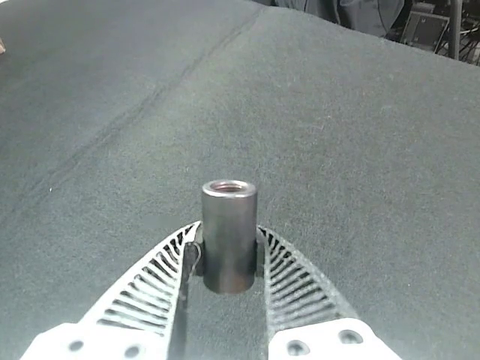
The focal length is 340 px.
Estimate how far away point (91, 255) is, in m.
0.235
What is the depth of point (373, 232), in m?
0.242
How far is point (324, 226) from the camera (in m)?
0.246
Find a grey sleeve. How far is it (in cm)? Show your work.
Pixel: (229, 233)
Endpoints: (225, 293), (231, 180)
Size in pixels = sqrt((231 - 225)**2 + (293 - 180)**2) = 113 px
Actual size ~ 4.1 cm
Distance from the camera = focal length * actual size / size in pixels = 340 * 4.1 / 113 = 12.3 cm
